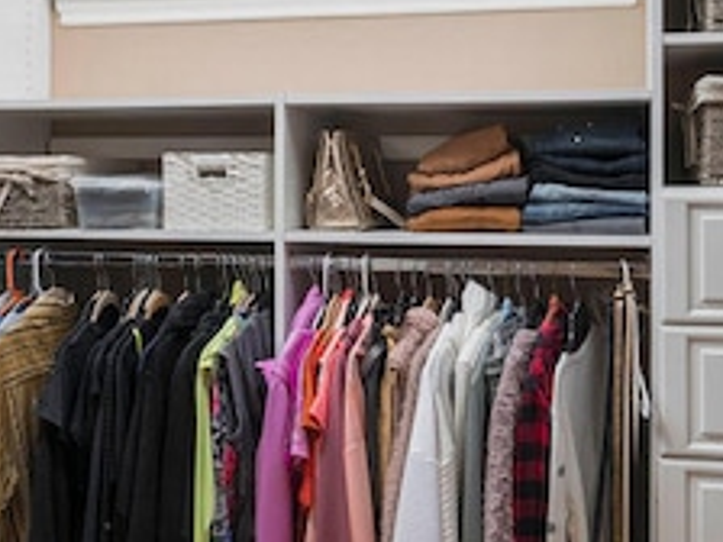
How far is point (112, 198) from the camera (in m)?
2.193
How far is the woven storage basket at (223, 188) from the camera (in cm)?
214.1
